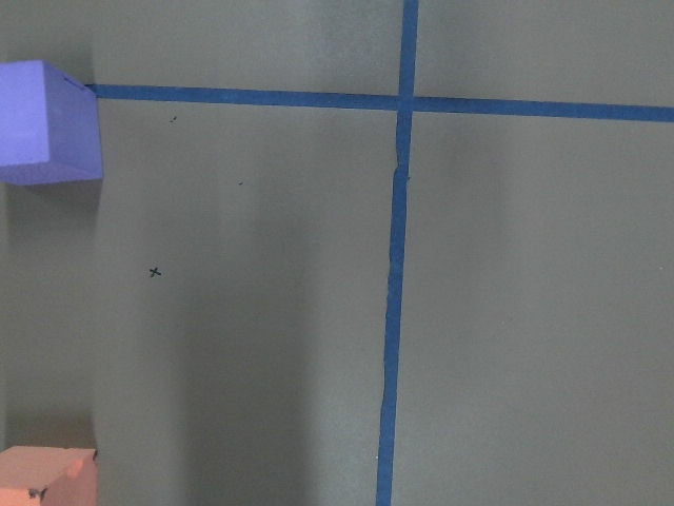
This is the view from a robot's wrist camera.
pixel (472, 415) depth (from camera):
33.0cm
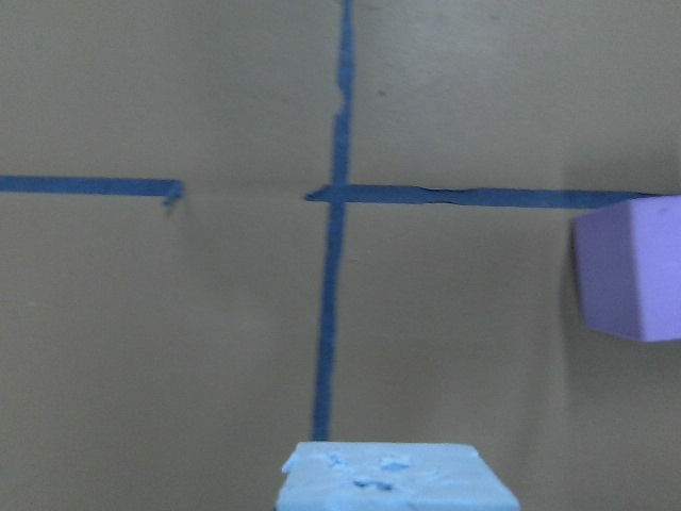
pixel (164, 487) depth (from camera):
27.3cm
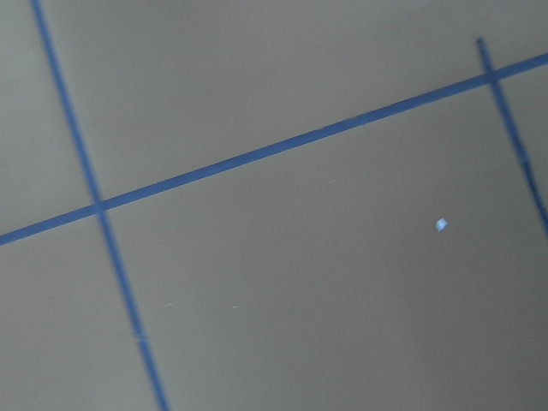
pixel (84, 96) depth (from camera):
40.6cm
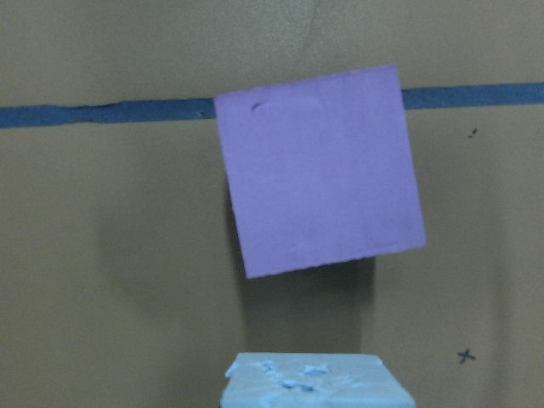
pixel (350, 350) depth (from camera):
18.8cm
